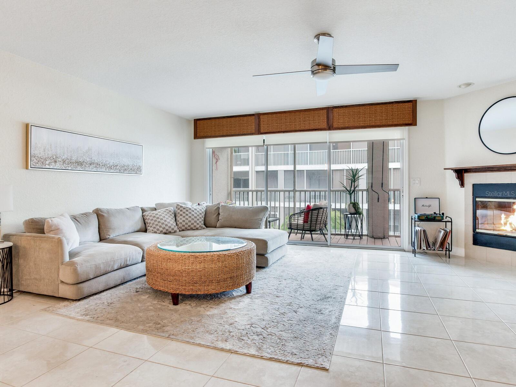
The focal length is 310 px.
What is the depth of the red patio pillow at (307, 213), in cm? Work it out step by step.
Edge pixels: (309, 204), (304, 223)
True size ≈ 36.9 cm
Apparent size = sqrt((309 - 304)^2 + (223 - 204)^2) = 20 px
Depth = focal length * true size / apparent size = 310 * 36.9 / 20 = 572.0 cm
